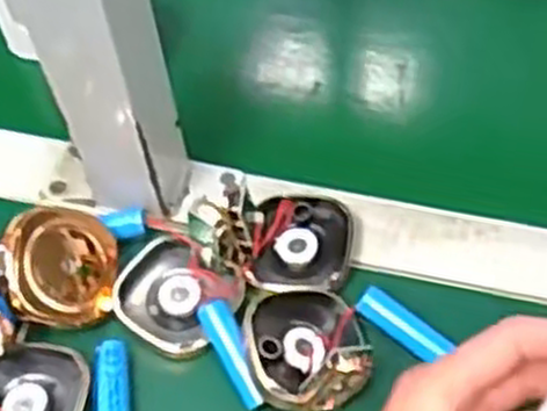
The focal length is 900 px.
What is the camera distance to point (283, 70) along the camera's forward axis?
725 mm

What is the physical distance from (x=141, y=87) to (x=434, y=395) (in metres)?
0.179

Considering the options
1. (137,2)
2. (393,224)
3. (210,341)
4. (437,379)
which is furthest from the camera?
(393,224)

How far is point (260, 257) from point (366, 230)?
0.056 m

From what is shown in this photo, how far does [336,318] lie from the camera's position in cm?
41.1

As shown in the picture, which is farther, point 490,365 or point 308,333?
point 308,333

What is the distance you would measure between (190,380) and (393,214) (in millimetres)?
131

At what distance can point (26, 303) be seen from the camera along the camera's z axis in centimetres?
41.0

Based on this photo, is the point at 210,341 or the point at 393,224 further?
the point at 393,224

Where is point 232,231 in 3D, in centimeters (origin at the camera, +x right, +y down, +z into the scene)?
(-1.9, 1.2, 41.5)

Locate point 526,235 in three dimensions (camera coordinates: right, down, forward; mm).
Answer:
(127, 15, 446)

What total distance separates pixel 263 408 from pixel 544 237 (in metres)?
0.163

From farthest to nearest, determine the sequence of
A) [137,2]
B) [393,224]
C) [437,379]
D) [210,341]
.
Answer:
1. [393,224]
2. [210,341]
3. [137,2]
4. [437,379]

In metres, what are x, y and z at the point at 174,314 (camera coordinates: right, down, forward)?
(-0.046, 0.051, 0.430)

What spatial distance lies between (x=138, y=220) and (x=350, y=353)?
14.2cm

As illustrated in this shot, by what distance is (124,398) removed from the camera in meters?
0.399

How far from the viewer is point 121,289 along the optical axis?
16.76 inches

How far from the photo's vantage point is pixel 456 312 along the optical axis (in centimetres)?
42.5

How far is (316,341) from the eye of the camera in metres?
0.402

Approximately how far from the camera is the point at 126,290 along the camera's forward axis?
42.9 cm

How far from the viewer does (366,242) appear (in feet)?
1.470

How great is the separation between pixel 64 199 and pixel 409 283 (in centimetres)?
18.2

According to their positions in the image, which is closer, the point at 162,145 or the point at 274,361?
the point at 274,361
